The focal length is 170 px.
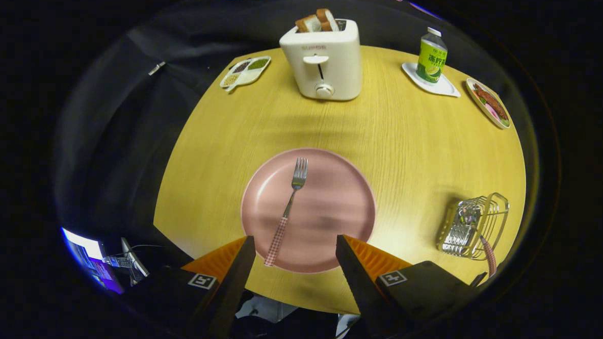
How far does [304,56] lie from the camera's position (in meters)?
0.20

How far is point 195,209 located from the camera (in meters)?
0.31

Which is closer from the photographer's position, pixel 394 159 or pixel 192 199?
pixel 394 159

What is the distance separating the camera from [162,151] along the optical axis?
65.2 cm

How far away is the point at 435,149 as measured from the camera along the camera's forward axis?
0.744 feet

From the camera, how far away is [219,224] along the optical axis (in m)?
0.29

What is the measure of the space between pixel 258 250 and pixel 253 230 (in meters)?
0.04

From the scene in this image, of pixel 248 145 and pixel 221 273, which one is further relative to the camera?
pixel 248 145

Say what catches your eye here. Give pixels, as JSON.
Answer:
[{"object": "wire holder", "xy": [473, 225]}]

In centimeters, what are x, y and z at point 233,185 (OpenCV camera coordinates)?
(-13.2, 3.5, 30.6)

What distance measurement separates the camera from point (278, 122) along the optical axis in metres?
0.33

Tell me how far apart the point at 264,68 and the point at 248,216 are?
469 mm

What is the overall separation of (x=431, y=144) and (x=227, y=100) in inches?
20.27

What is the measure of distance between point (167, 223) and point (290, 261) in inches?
14.42

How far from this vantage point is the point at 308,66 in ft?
0.73

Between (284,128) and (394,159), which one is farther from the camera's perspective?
(284,128)

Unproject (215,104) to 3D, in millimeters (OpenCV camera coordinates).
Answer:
(-256, -228, 424)

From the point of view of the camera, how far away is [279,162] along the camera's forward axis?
10.81 inches
